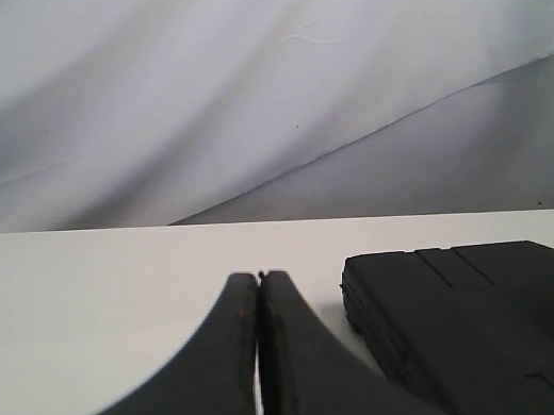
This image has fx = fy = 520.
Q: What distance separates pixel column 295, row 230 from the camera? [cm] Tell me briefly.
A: That's 68.4 cm.
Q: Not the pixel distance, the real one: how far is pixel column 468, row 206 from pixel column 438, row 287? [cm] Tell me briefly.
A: That's roughly 62.4 cm.
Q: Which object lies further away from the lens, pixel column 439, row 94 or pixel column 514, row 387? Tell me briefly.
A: Farther: pixel column 439, row 94
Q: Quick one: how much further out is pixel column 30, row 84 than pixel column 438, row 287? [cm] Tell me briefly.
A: Around 33.6 cm, I think.
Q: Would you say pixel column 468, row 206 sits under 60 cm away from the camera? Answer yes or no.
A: No
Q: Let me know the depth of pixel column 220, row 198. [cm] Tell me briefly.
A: 91.1 cm from the camera.
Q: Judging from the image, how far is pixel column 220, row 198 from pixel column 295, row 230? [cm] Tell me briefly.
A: 26.2 cm or so.
